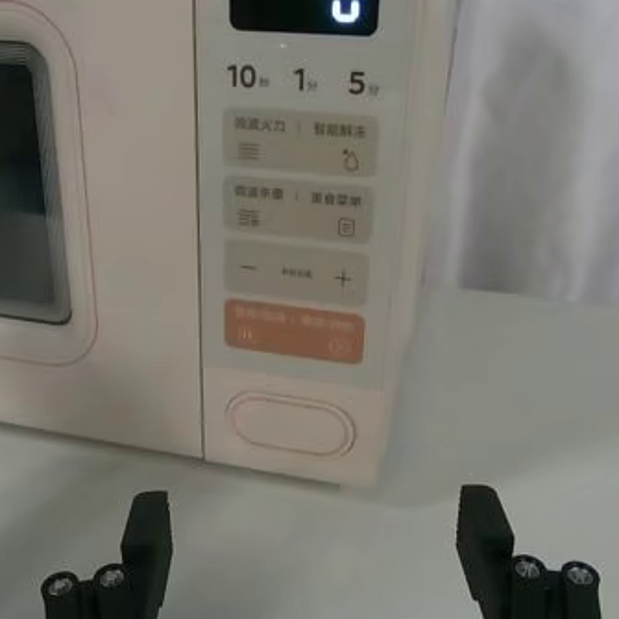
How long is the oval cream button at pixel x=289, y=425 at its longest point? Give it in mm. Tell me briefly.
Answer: 57 mm, roughly.
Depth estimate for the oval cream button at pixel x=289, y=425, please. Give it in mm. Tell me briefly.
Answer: Roughly 319 mm.
